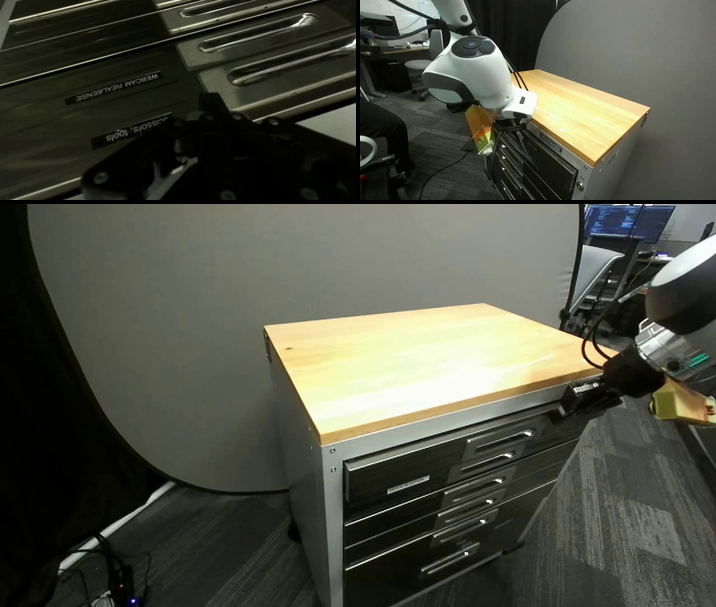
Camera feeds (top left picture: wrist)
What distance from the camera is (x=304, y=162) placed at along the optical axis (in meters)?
0.106

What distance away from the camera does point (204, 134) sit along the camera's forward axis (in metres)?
0.106

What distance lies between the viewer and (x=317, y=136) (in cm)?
10.8

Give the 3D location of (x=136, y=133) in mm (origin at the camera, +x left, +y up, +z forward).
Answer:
(35, -29, 182)

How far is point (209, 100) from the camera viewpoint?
6.21 inches

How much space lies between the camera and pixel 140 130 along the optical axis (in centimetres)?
18.4

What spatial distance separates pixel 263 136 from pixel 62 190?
148 mm

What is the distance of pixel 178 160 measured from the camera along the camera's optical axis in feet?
0.409

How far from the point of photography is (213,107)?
0.147m

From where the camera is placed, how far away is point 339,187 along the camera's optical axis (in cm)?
8.8

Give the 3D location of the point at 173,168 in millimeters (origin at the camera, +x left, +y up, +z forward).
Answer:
(2, -39, 121)

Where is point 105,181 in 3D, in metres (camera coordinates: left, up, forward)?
(0.027, -0.031, 0.081)

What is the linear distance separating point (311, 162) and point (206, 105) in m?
0.070

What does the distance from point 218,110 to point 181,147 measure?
3.8 centimetres

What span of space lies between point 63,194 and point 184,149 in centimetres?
10.5

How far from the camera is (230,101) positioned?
0.192 m
